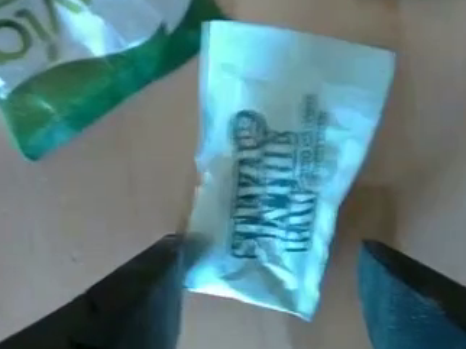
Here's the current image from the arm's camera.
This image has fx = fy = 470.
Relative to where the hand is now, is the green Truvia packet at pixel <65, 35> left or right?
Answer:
Left, no doubt.
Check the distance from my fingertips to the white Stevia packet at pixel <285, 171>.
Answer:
Approximately 22mm.
